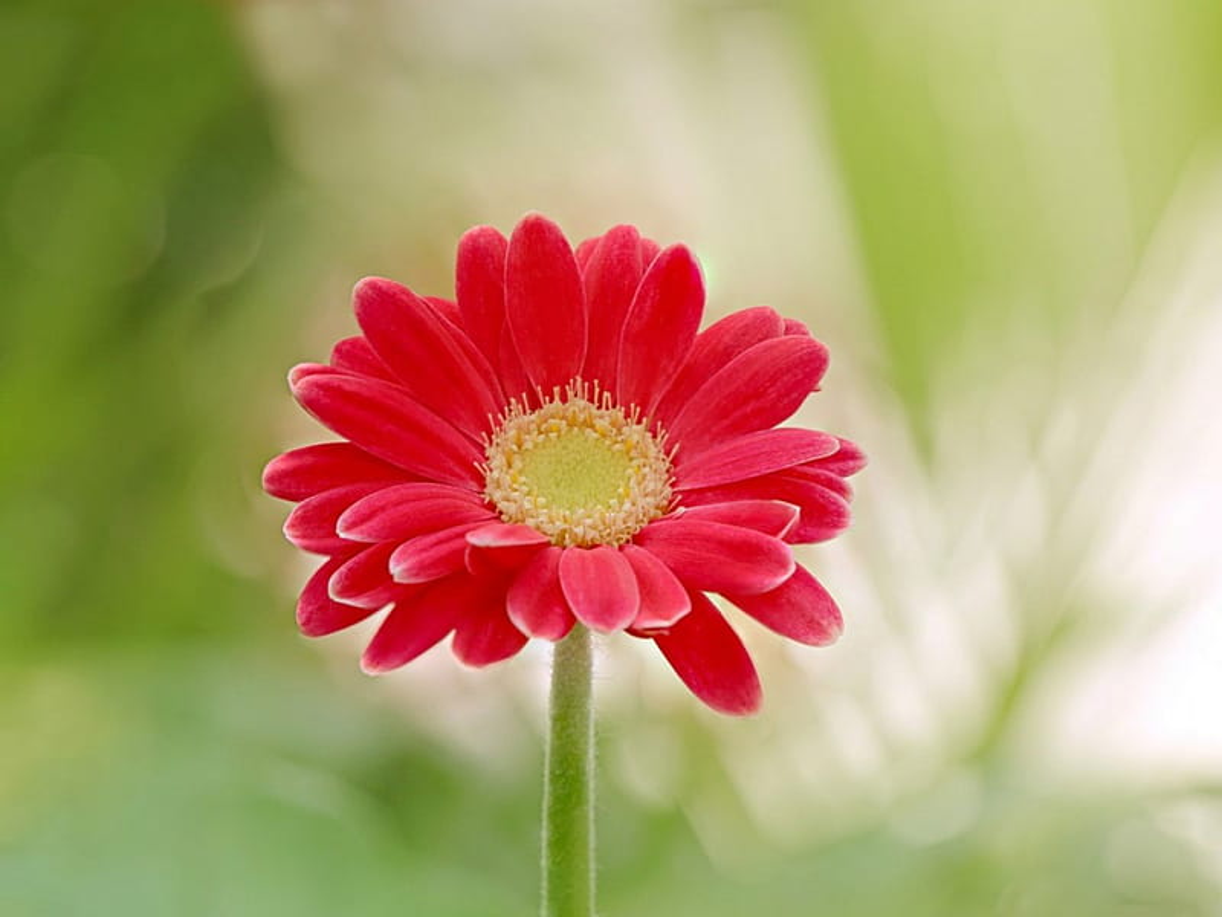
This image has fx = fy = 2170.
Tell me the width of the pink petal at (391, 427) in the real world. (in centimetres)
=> 0.9 cm
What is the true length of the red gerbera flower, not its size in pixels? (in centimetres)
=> 7.4 cm
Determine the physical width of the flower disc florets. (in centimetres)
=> 2.5 cm
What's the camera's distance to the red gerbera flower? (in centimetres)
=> 28.9 cm
